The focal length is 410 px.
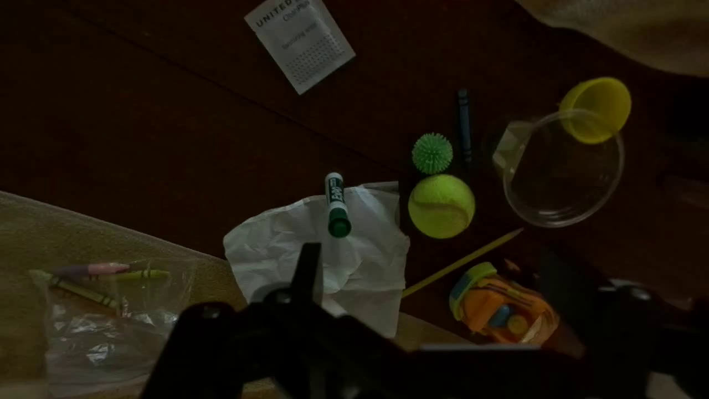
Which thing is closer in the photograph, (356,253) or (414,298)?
(356,253)

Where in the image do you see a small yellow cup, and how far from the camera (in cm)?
(600, 106), 39.6 cm

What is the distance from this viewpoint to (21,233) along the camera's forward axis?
1.350 ft

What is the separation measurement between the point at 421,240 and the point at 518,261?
12.0 centimetres

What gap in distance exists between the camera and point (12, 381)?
472mm

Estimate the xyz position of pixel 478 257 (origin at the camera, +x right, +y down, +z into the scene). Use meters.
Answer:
(0.139, 0.065, 0.468)

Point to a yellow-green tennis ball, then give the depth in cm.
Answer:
(441,206), 37.7 cm

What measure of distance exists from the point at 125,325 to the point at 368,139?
1.078ft

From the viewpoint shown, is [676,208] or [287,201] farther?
[676,208]

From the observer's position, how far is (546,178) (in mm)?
415

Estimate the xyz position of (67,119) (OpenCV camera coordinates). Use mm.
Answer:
(-269, -76, 377)

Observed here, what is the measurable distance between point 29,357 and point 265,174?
0.353 m

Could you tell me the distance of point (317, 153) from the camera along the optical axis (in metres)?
0.407

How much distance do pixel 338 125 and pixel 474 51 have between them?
14.6cm

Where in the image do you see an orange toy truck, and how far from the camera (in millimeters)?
(501, 310), 432 millimeters

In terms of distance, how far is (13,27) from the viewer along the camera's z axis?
0.347 meters

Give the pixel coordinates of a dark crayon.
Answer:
(464, 124)

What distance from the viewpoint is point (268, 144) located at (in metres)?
0.400

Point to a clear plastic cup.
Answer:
(553, 223)

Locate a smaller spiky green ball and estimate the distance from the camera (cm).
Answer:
(432, 153), 39.0 cm

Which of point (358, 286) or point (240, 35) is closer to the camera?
point (240, 35)

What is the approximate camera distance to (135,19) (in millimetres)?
351

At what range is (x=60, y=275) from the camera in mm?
429
